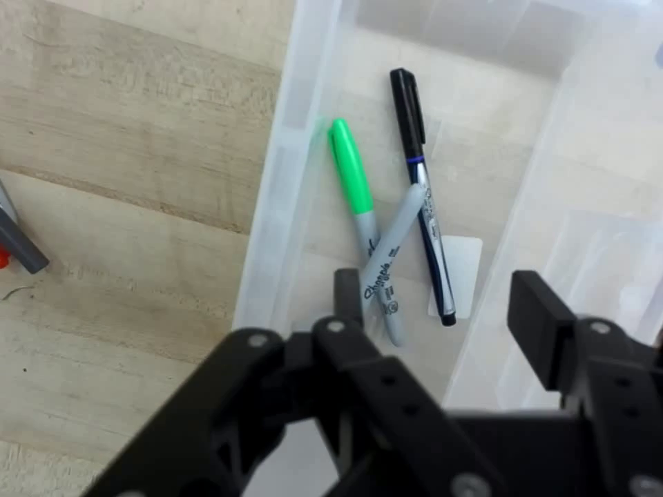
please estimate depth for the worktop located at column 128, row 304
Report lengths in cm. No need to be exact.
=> The worktop located at column 128, row 304 sits about 31 centimeters away.
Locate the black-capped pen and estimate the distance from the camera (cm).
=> column 433, row 234, 28 centimeters
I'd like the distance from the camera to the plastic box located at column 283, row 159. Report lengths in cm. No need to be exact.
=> 16 centimeters from the camera.
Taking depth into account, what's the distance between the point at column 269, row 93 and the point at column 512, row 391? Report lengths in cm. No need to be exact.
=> Roughly 19 centimeters in a straight line.
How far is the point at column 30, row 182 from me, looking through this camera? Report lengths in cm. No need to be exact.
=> The camera is 29 centimeters from the point at column 30, row 182.
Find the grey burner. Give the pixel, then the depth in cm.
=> I don't see a grey burner.
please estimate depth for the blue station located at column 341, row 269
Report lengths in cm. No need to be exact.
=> No blue station in view, so I can't say.
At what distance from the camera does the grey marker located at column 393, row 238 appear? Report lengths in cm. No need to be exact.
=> Roughly 27 centimeters from the viewpoint.
